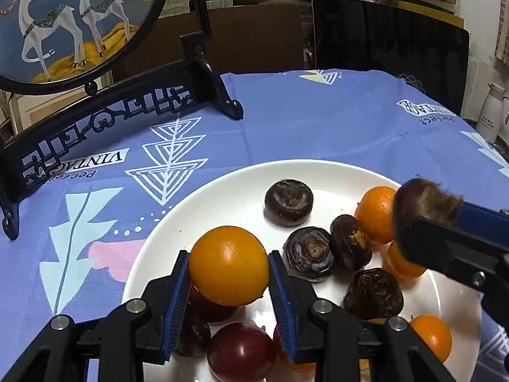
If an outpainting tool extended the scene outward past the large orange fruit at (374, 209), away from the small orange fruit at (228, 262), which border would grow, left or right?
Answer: Right.
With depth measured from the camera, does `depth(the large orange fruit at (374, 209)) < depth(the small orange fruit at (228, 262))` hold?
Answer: No.
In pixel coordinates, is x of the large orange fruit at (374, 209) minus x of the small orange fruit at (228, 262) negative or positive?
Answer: Positive.
